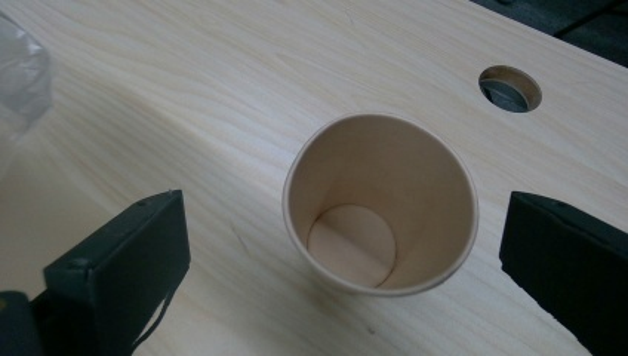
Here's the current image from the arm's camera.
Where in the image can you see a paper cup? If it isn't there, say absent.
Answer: [381, 203]
